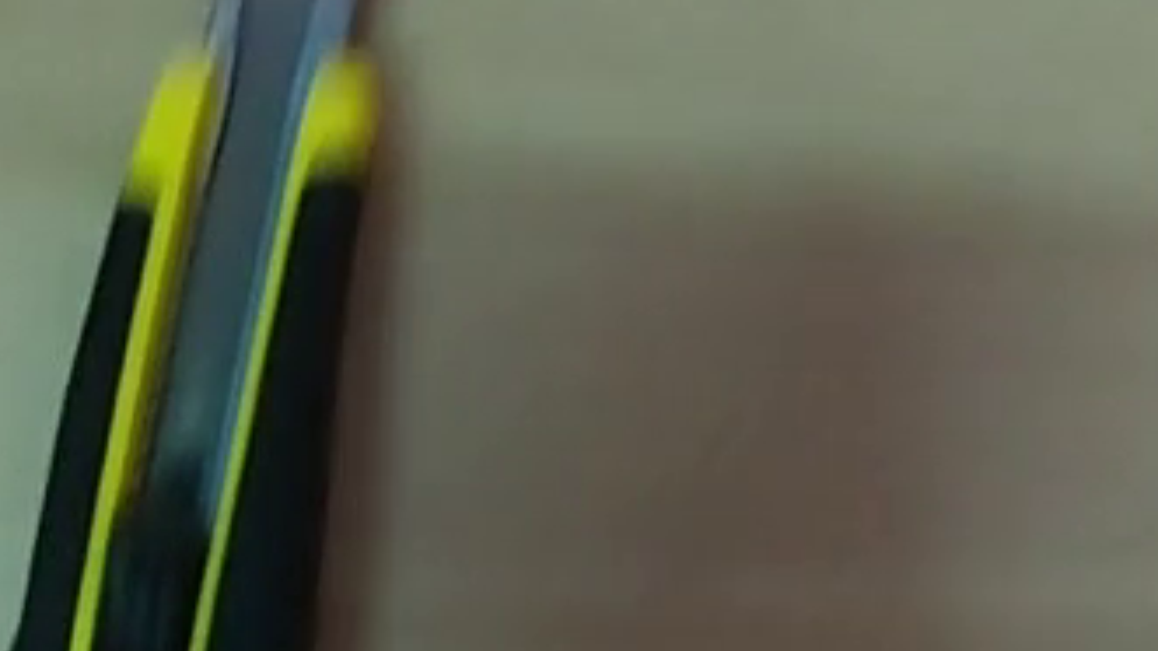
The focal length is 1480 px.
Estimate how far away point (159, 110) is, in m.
0.188
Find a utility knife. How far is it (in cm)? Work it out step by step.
Location: (187, 533)
Endpoints: (57, 437), (328, 508)
Apparent span = sqrt((328 - 57)**2 + (508 - 437)**2) = 280 px
Real span ~ 3.4 cm
Distance from the camera = focal length * real span / apparent span = 1480 * 3.4 / 280 = 18.0 cm
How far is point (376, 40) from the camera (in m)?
0.201
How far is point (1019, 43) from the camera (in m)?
0.193
